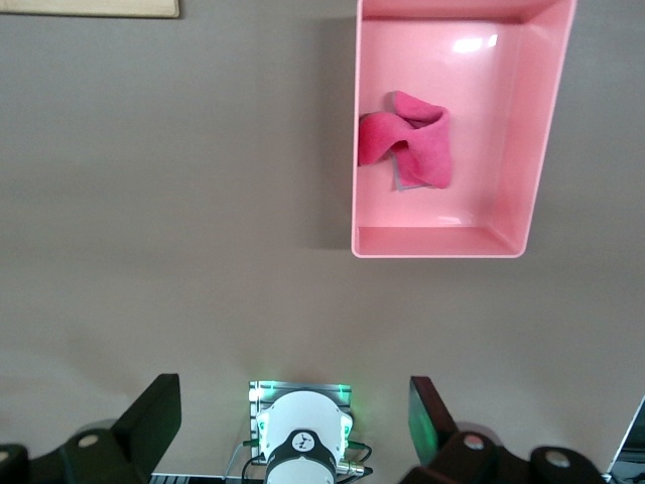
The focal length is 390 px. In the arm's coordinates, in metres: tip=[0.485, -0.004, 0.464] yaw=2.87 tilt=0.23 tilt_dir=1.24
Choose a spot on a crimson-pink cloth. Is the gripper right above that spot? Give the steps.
Crimson-pink cloth: pixel (413, 131)
Where the gripper would land: (318, 180)
Offset right in the picture ~ 0.120 m
Offset up in the picture ~ 0.078 m
Picture right, in the arm's axes = (cos(yaw), sin(yaw)) = (cos(2.87), sin(2.87)) = (-0.963, 0.268)
Picture up, in the arm's axes = (-sin(yaw), cos(yaw)) = (-0.268, -0.963)
Move = offset right * picture right + offset up * picture up = 0.120 * (-0.963, 0.268) + 0.078 * (-0.268, -0.963) = (-0.136, -0.043) m
Target = tip + move = (0.485, -0.004) + (-0.136, -0.043) = (0.349, -0.047) m
Length of the move = sqrt((-0.136)**2 + (-0.043)**2) = 0.143 m
Lined up (within 0.02 m)? 0.143 >= 0.02, so no
